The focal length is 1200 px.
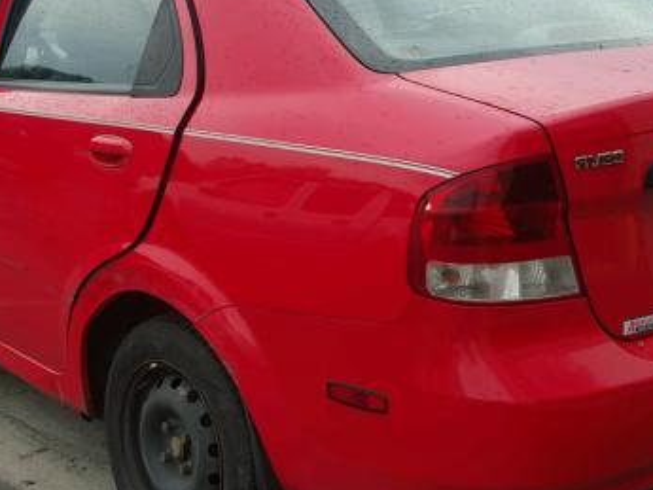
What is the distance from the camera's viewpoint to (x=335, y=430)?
254 cm

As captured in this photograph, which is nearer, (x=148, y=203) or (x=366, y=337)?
(x=366, y=337)

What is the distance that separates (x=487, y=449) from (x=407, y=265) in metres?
0.39

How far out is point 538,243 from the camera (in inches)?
93.6

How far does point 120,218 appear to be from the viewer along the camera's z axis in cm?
300

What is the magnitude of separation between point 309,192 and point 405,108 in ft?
0.89

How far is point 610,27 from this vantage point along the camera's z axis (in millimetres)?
3103

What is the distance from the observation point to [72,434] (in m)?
4.02

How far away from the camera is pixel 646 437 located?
2.47m

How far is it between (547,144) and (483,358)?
436 millimetres

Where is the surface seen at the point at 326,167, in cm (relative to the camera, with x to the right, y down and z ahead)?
(0, -16, 252)

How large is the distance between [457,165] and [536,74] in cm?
42

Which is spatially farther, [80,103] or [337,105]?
[80,103]

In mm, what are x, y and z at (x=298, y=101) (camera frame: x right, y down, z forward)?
(-63, -320, 2658)

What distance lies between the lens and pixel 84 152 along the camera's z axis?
3.12m

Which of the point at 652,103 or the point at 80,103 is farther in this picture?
the point at 80,103

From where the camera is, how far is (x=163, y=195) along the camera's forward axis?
2.87 m

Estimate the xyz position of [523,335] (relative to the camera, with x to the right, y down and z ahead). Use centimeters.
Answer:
(39, 18, 238)

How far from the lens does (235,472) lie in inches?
111

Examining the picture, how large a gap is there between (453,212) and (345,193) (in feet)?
0.83

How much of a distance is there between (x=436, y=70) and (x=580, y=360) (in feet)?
2.33
